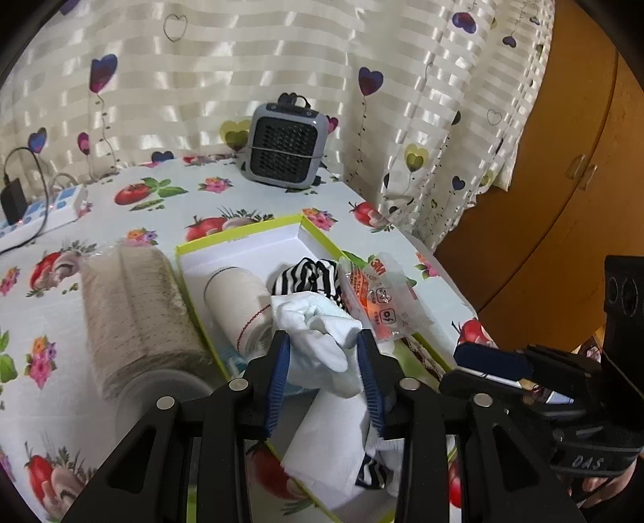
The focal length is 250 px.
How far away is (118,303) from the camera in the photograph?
0.384 feet

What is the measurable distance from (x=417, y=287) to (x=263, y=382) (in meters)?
0.26

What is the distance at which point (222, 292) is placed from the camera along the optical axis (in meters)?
0.17

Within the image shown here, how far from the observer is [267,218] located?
31.9cm

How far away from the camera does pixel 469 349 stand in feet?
0.45

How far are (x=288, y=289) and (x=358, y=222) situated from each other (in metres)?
0.21

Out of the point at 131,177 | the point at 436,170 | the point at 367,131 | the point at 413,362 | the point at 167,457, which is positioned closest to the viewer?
the point at 167,457

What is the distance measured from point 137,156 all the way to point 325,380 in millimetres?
492

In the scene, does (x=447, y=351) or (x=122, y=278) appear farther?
(x=447, y=351)

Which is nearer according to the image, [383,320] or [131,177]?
[383,320]

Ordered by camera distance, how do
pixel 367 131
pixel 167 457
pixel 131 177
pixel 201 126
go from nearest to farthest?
pixel 167 457 < pixel 131 177 < pixel 201 126 < pixel 367 131

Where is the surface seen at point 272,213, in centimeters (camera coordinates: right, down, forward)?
(-6.8, -8.4, 33.4)

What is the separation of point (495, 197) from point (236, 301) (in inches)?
36.63

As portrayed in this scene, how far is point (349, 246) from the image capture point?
0.32 m

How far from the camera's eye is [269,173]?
363 mm

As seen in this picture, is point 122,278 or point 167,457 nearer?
point 167,457

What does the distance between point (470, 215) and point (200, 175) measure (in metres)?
0.89

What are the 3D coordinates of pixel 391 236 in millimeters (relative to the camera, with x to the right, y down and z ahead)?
(104, -55, 357)

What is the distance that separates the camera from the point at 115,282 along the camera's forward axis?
125 millimetres

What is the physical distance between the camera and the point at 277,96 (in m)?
0.38

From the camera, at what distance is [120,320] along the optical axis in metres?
0.11

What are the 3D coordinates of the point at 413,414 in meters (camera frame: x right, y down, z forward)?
(0.027, 0.042, 0.061)

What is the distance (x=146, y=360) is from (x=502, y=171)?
3.270 feet
